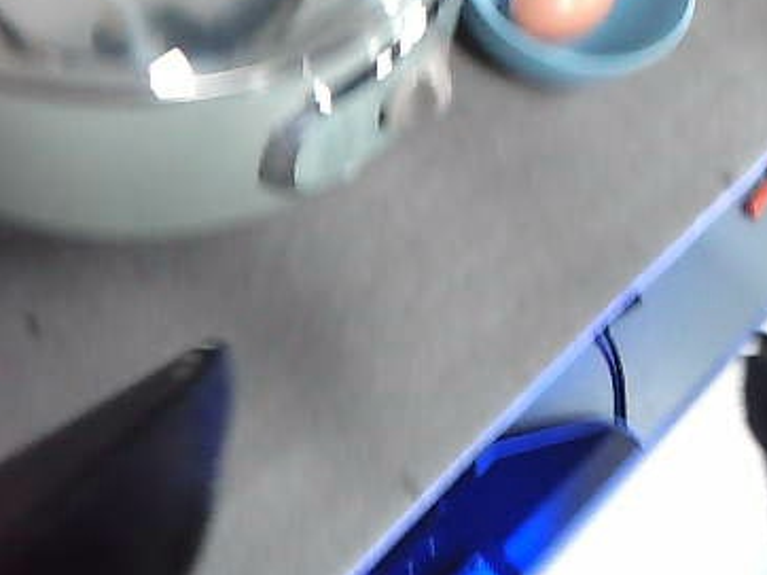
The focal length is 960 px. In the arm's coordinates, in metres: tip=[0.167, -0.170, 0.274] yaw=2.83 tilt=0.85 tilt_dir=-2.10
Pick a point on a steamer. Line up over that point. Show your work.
Steamer: pixel (73, 175)
Spot straight below the gripper: (322, 553)
Error right in the image ≈ -0.095 m
Error up in the image ≈ 0.102 m
Image right, in the arm's axes = (cos(yaw), sin(yaw)) = (cos(2.83), sin(2.83)) = (-0.952, 0.307)
Image up, in the arm's axes = (-sin(yaw), cos(yaw)) = (-0.307, -0.952)
Move = error right × image right + error up × image up = -0.095 × (-0.952, 0.307) + 0.102 × (-0.307, -0.952) = (0.059, -0.126) m
Goal = tip + move = (0.167, -0.170) + (0.059, -0.126) = (0.226, -0.296) m
Distance to move = √(0.059² + (-0.126)²) = 0.139 m
Lined up to begin with (within 0.02 m)? 0.139 ≥ 0.02, so no
